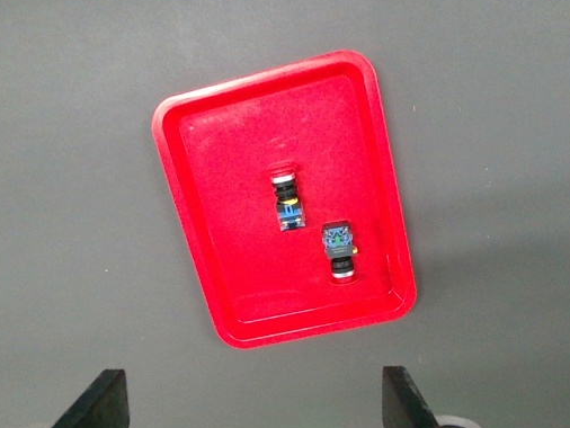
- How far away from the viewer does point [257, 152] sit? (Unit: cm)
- Around 53.9 centimetres.
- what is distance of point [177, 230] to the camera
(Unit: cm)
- About 56.7 centimetres from the camera.
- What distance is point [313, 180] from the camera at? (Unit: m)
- Around 0.543 metres.
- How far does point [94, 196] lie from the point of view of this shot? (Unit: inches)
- The camera is 22.2 inches from point [94, 196].
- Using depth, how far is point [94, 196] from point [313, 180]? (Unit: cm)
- About 28.4 centimetres apart.
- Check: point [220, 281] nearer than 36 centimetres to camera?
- No.
